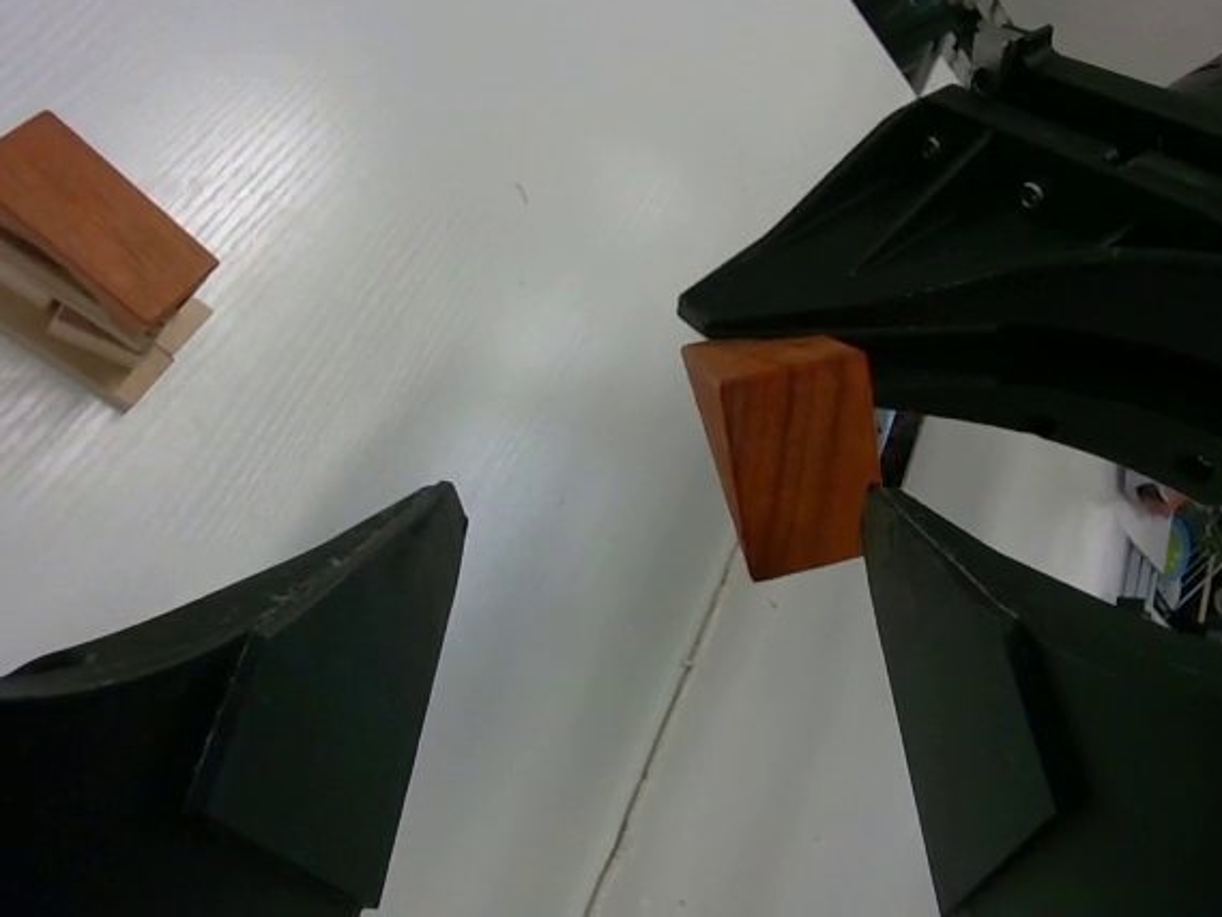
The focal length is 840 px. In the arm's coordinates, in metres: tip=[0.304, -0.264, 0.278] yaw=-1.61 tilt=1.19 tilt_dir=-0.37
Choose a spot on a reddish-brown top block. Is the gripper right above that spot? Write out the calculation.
Reddish-brown top block: pixel (69, 202)
Spot straight below the gripper: (278, 547)
Gap right in the image ≈ -0.089 m
Gap up in the image ≈ 0.093 m
Image right, in the arm's axes = (cos(yaw), sin(yaw)) = (cos(-1.61), sin(-1.61)) = (-0.039, -0.999)
Image up, in the arm's axes = (-sin(yaw), cos(yaw)) = (0.999, -0.039)
Move = gap right × image right + gap up × image up = -0.089 × (-0.039, -0.999) + 0.093 × (0.999, -0.039) = (0.096, 0.085) m
New position = tip + move = (0.304, -0.264) + (0.096, 0.085) = (0.400, -0.179) m
Length of the move = √(0.096² + 0.085²) = 0.128 m
Lined up (within 0.02 m)? 0.128 ≥ 0.02, so no
